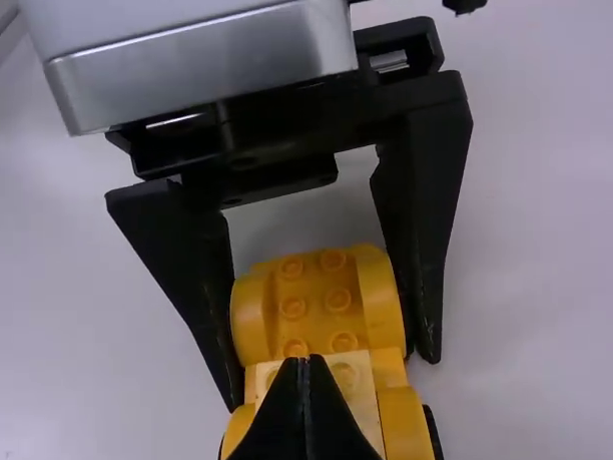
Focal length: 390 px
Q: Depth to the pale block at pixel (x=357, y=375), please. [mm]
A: 106
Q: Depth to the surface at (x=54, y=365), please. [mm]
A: 162
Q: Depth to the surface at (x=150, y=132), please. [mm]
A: 105
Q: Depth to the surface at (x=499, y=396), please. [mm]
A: 122
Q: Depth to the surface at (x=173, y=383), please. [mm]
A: 147
